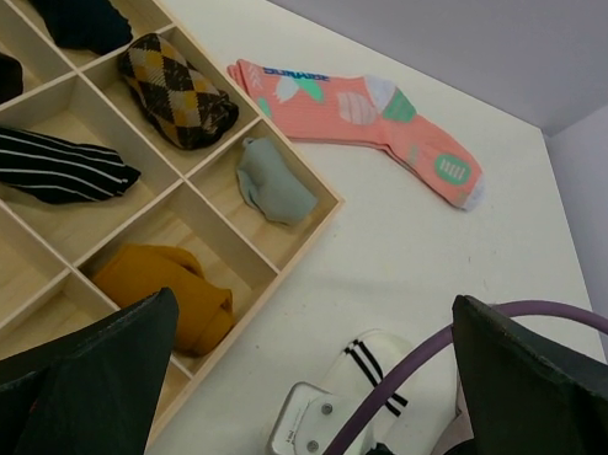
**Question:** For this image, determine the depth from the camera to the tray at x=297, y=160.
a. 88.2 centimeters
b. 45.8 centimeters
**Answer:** b

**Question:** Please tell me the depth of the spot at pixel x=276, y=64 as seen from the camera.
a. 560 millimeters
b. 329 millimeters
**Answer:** a

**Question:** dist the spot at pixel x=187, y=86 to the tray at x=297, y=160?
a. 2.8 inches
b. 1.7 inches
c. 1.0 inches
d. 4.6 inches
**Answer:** d

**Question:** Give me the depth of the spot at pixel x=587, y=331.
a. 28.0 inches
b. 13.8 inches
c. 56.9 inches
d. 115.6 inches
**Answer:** a

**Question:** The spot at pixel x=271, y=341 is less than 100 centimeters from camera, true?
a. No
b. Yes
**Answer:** b

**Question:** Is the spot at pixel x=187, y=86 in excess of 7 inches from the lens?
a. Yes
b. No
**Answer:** a

